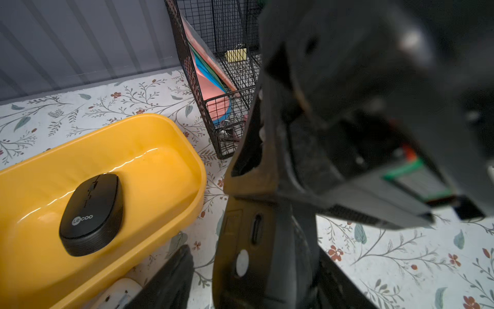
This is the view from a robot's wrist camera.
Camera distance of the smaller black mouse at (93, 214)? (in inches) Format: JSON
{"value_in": 7.9}
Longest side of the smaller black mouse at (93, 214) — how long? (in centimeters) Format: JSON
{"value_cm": 9.2}
